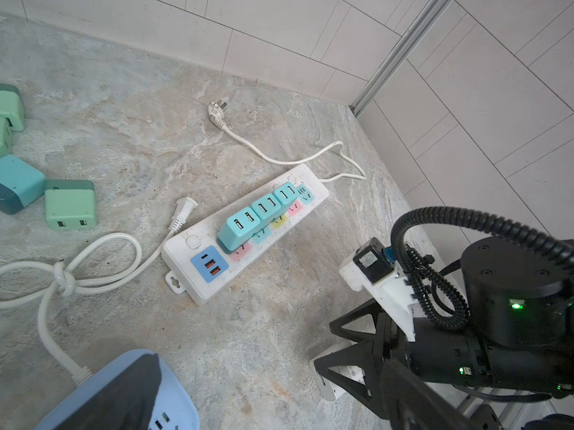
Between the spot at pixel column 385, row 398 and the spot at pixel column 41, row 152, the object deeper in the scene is the spot at pixel column 41, row 152.
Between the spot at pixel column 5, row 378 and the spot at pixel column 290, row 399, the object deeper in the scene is the spot at pixel column 290, row 399.
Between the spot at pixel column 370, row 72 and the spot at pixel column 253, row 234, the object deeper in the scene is the spot at pixel column 370, row 72.
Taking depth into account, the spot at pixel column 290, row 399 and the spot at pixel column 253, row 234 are 7.2 inches apart.
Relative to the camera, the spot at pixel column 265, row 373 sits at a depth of 10.5 inches.
